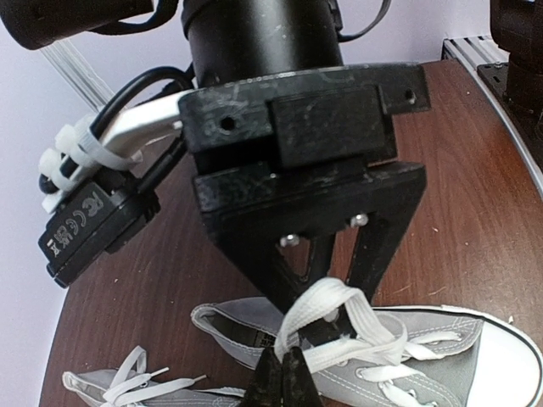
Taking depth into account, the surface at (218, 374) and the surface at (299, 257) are 5.5 inches apart.
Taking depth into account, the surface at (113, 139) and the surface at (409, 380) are 7.3 inches apart.
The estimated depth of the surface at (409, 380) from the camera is 5.3 inches.
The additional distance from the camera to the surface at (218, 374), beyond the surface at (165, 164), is 5.4 inches.
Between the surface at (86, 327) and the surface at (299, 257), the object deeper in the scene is the surface at (86, 327).
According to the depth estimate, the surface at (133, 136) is 3.1 inches from the camera.
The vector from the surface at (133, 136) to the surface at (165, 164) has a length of 0.8 inches.
